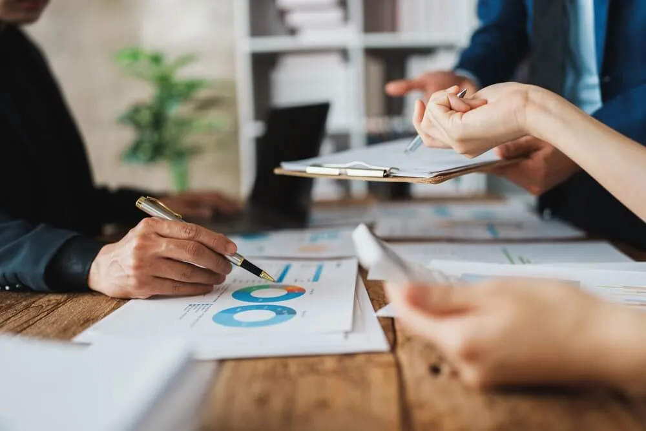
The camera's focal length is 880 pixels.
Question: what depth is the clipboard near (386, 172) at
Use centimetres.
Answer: The range from the camera to the clipboard near (386, 172) is 91.2 cm.

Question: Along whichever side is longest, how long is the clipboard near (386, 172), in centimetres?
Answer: In the real world, the longest dimension of the clipboard near (386, 172) is about 26.2 cm.

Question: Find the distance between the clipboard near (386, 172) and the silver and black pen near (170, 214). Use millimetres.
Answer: The Euclidean distance from the clipboard near (386, 172) to the silver and black pen near (170, 214) measures 224 mm.

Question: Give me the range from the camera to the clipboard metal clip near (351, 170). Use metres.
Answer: Measured from the camera, the clipboard metal clip near (351, 170) is 0.943 m away.

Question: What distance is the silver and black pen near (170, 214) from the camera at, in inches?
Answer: The distance from the camera to the silver and black pen near (170, 214) is 35.1 in.

